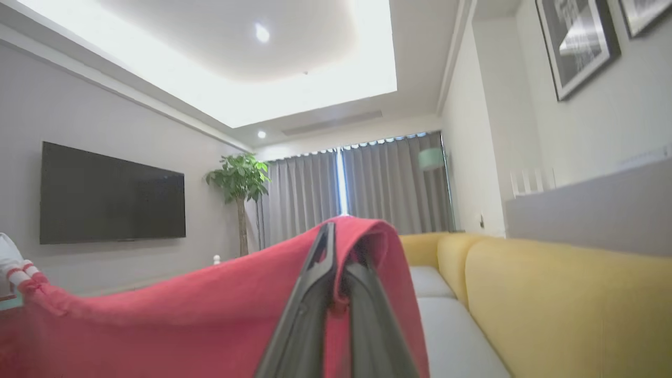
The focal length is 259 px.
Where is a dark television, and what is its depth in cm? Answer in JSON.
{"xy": [111, 193], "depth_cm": 207.9}
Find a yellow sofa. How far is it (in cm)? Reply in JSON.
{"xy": [551, 304], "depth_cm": 55.2}
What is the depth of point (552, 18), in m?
1.25
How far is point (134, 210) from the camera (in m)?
2.25
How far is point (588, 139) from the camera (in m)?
1.16
